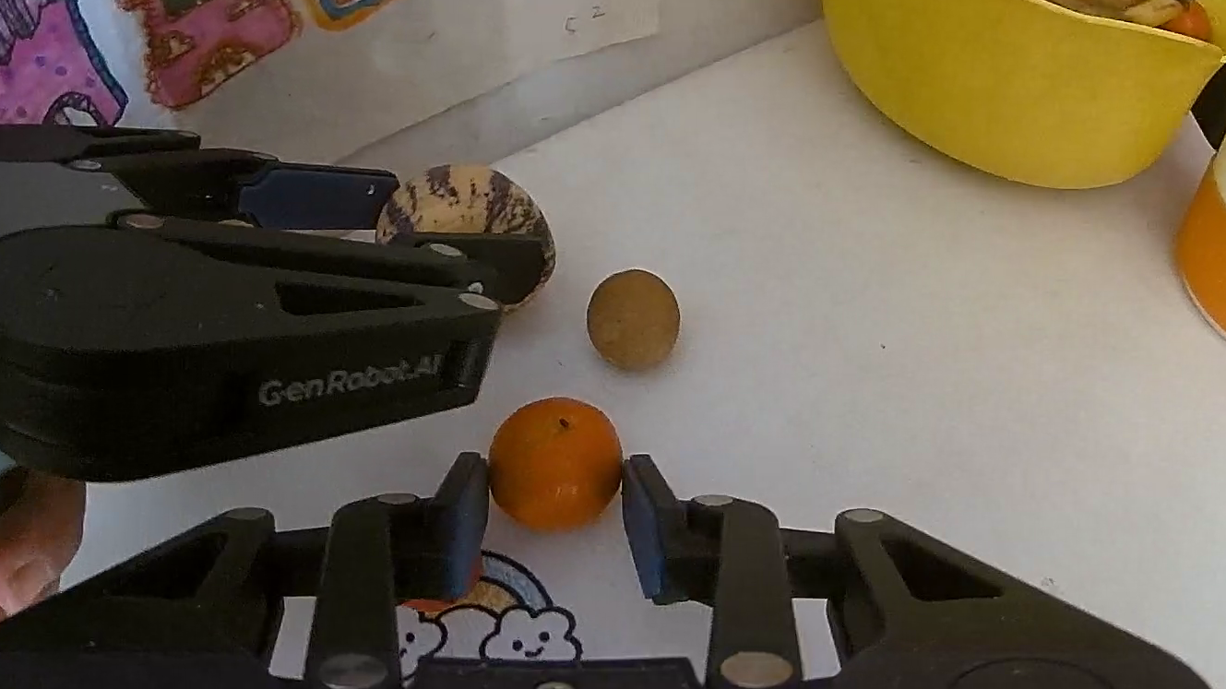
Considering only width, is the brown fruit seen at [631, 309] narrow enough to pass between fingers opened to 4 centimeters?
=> Yes.
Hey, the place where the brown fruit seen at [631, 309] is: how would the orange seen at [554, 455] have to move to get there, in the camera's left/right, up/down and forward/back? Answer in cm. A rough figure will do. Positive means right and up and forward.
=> [2, 3, 5]
